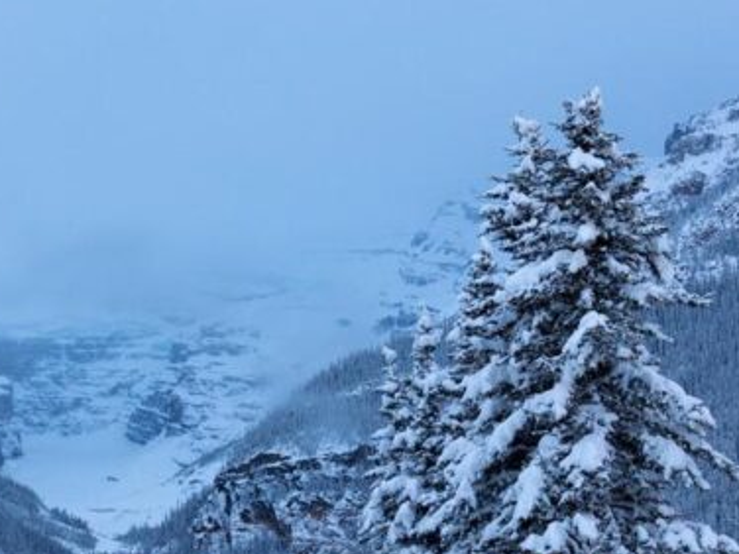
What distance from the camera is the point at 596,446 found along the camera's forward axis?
31058 millimetres

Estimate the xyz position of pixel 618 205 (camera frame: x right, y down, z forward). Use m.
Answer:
(5.36, -1.60, 33.53)

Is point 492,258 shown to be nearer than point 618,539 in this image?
No

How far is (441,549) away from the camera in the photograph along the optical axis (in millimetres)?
45077

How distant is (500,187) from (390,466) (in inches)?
705

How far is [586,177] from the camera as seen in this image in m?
33.4

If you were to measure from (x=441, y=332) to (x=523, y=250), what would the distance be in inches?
566

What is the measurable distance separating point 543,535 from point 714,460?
4223 mm

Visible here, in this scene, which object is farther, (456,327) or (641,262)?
(456,327)

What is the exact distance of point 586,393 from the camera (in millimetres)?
32854

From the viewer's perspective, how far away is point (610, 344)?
3268 cm

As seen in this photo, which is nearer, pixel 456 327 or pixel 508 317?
pixel 508 317

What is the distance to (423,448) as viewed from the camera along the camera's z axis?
157 ft

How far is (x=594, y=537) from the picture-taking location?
100 ft

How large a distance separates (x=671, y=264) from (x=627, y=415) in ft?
11.7

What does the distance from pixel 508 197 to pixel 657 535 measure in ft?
26.7

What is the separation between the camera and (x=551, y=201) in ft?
111

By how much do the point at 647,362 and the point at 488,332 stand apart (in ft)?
14.8

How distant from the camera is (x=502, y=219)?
117 feet

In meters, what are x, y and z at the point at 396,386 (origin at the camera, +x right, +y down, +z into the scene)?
(0.83, 3.65, 50.43)

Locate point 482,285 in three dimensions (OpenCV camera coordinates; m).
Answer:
(2.89, 0.21, 39.54)
